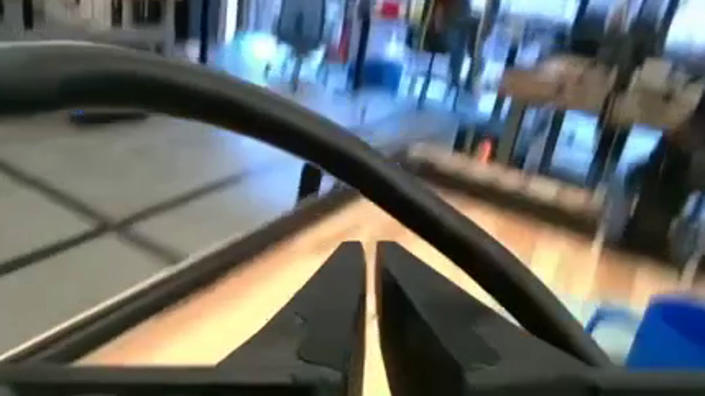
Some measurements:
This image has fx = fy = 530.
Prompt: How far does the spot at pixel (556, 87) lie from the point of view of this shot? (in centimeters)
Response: The camera is 224.7 centimeters from the spot at pixel (556, 87).

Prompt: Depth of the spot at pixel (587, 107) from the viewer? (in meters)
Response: It's roughly 2.226 meters from the lens.

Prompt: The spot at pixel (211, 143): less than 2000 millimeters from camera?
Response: Nope

